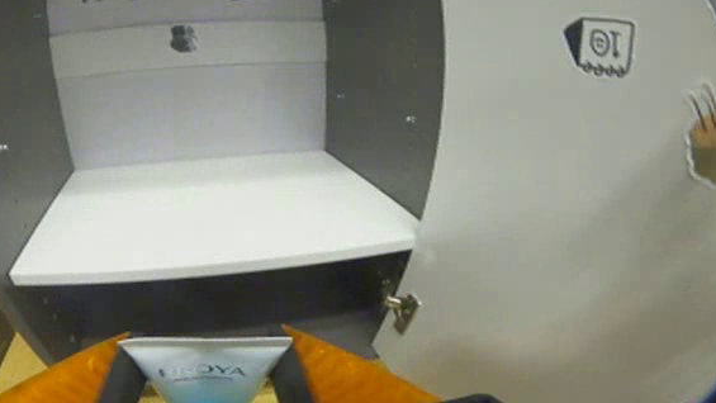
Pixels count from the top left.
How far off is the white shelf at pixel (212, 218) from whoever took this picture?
39.9 cm
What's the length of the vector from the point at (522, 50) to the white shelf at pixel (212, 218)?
33.2 cm
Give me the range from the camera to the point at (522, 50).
24.5 cm
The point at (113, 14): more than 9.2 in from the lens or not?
yep
